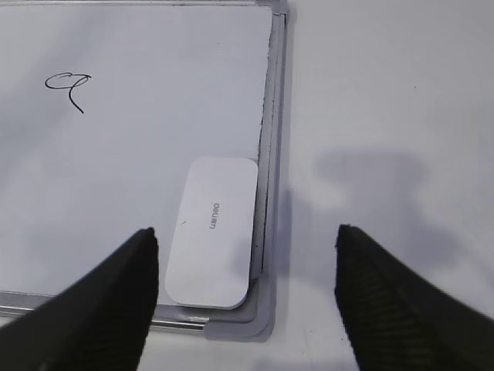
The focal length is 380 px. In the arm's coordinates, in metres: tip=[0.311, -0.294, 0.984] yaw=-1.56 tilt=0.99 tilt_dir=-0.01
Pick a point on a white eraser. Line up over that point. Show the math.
White eraser: at (212, 233)
Going straight down, the gripper lands at: (234, 344)
Offset right in the picture ≈ -0.018 m
Offset up in the picture ≈ 0.076 m
Picture right, in the arm's axes = (cos(yaw), sin(yaw)) = (cos(-1.56), sin(-1.56)) = (0.011, -1.000)
Picture up, in the arm's axes = (-sin(yaw), cos(yaw)) = (1.000, 0.011)
Move = offset right × picture right + offset up × picture up = -0.018 × (0.011, -1.000) + 0.076 × (1.000, 0.011) = (0.076, 0.019) m
Target = tip + move = (0.311, -0.294) + (0.076, 0.019) = (0.387, -0.275) m
Length of the move = √(0.076² + 0.019²) = 0.078 m
Lined up to begin with (within 0.02 m)? 0.078 ≥ 0.02, so no
